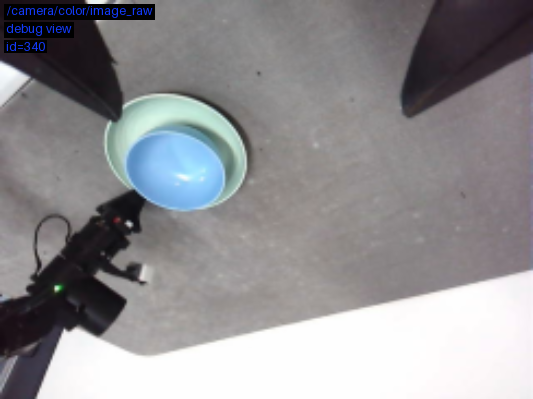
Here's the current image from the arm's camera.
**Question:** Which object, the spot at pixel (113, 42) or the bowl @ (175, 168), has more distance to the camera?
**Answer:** the bowl @ (175, 168)

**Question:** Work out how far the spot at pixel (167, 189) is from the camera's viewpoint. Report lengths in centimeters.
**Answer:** ~58.7 centimeters

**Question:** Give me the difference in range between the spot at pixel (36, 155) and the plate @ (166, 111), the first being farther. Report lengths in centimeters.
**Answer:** ~8.8 centimeters

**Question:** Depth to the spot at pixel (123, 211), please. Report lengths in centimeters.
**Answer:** ~60.1 centimeters

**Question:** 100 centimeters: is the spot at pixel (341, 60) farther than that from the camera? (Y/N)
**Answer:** N

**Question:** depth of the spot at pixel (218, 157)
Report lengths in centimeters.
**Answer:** ~51.3 centimeters

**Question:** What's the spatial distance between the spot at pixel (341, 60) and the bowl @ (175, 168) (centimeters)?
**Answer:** ~28.5 centimeters

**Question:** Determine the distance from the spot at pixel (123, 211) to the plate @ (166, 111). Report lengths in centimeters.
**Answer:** ~18.8 centimeters

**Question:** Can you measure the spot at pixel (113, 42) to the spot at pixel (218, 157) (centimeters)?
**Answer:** ~18.5 centimeters

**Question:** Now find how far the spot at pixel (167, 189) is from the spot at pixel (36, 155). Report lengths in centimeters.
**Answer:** ~21.3 centimeters

